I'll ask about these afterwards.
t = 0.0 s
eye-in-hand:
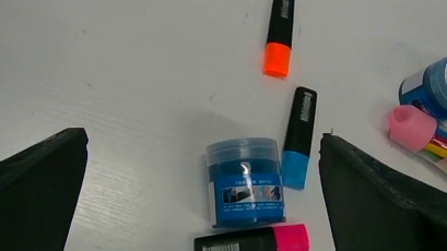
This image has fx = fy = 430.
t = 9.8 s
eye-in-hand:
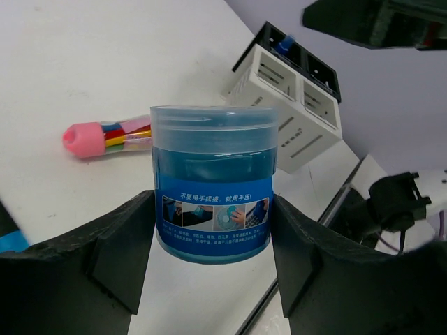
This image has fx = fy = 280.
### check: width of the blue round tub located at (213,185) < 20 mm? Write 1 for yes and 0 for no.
0

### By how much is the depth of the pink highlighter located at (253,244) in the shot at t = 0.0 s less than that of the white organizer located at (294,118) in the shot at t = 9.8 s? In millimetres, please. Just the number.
58

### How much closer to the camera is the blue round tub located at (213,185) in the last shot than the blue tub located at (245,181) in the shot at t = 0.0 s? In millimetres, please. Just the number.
233

